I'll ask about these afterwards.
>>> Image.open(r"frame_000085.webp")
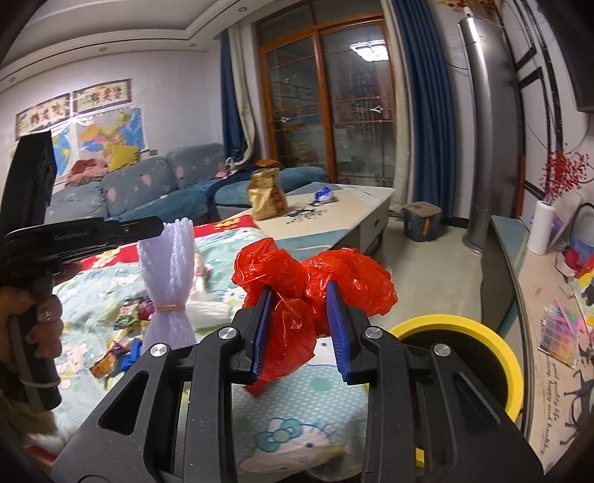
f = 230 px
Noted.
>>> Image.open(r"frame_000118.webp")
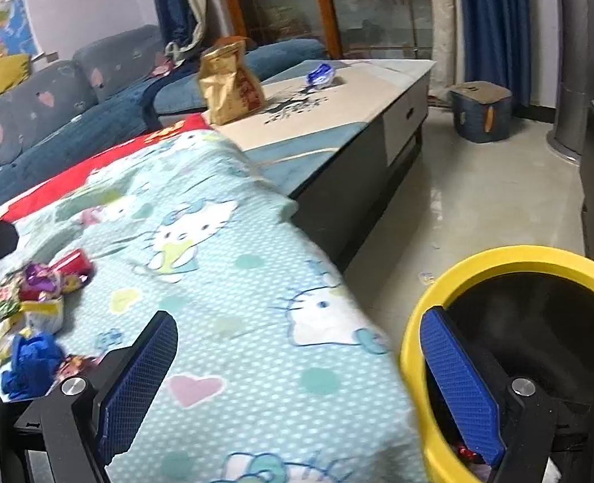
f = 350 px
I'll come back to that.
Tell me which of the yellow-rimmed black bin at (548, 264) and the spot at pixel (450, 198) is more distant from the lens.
the spot at pixel (450, 198)
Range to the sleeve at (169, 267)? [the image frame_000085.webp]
0.18 m
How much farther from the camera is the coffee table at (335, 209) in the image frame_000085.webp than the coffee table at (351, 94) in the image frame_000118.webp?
0.17 m
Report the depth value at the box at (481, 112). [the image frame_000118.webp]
1.41 m
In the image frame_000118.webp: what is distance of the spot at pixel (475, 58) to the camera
1.52 m
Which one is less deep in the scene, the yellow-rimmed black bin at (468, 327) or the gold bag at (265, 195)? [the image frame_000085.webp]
the yellow-rimmed black bin
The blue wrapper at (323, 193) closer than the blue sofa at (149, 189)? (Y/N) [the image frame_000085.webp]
Y
